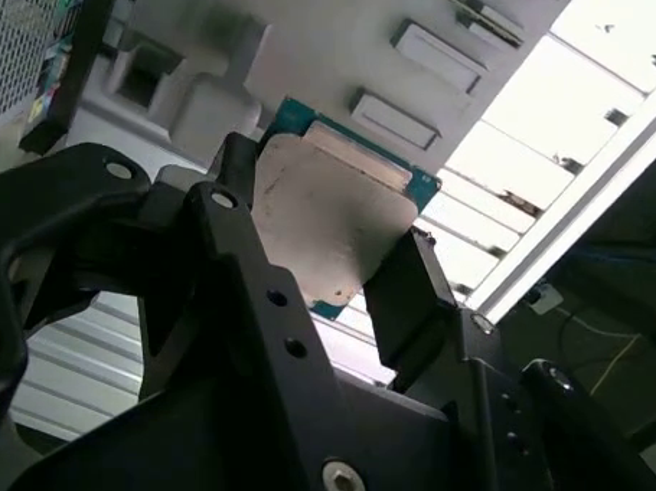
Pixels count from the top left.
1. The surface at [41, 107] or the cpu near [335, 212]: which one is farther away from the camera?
the surface at [41, 107]
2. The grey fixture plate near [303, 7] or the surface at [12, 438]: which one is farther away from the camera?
the grey fixture plate near [303, 7]
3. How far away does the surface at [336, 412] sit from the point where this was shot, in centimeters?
roughly 7 cm
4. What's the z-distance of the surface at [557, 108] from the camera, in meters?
roughly 0.37 m
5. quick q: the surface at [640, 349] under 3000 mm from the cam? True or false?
true
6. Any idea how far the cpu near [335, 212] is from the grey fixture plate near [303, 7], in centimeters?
roughly 22 cm
